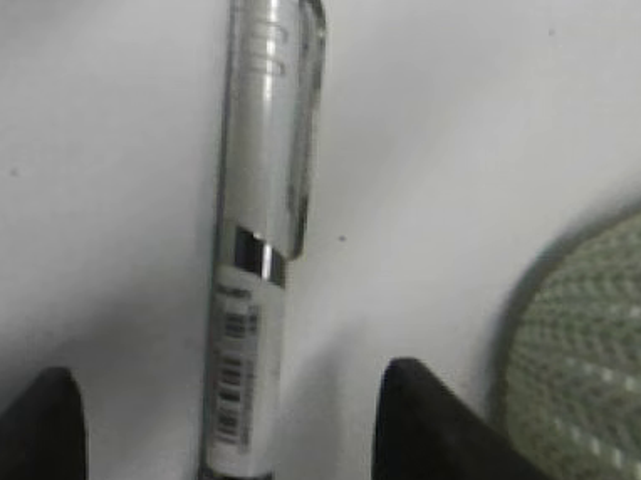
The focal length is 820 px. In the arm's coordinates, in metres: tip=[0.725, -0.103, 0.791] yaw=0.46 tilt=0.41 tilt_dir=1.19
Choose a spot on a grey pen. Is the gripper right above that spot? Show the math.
Grey pen: pixel (259, 323)
Where the gripper would land: (214, 407)
Error right in the image ≈ 0.007 m
Error up in the image ≈ 0.014 m
Image right, in the arm's axes = (cos(yaw), sin(yaw)) = (cos(0.46), sin(0.46)) = (0.896, 0.444)
Image up, in the arm's axes = (-sin(yaw), cos(yaw)) = (-0.444, 0.896)
Move = error right · image right + error up · image up = 0.007 · (0.896, 0.444) + 0.014 · (-0.444, 0.896) = (0.000, 0.016) m
Target = tip + move = (0.725, -0.103) + (0.000, 0.016) = (0.725, -0.087) m
Distance to move = √(0.000² + 0.016²) = 0.016 m
Lined up (within 0.02 m)? 0.016 < 0.02, so yes
